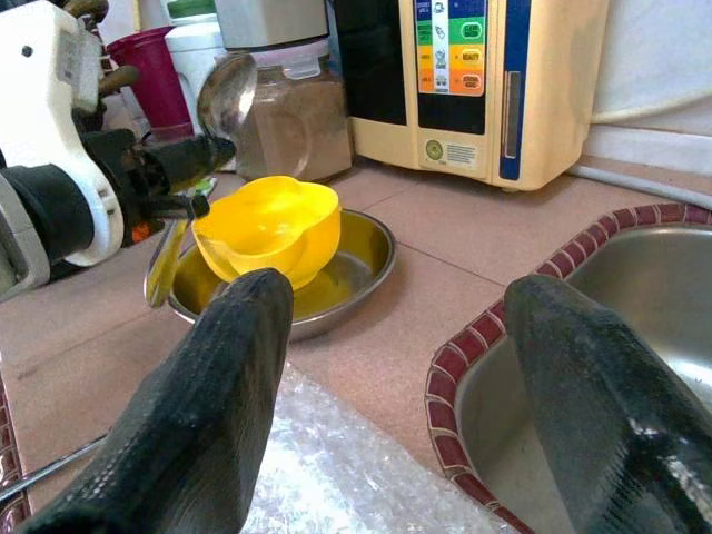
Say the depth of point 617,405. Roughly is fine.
about 6 centimetres
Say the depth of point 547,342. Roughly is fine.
about 8 centimetres
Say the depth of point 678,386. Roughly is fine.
about 6 centimetres
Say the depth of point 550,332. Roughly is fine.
about 8 centimetres
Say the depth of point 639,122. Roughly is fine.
about 44 centimetres
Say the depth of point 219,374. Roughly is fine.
about 6 centimetres
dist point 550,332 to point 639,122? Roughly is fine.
about 46 centimetres
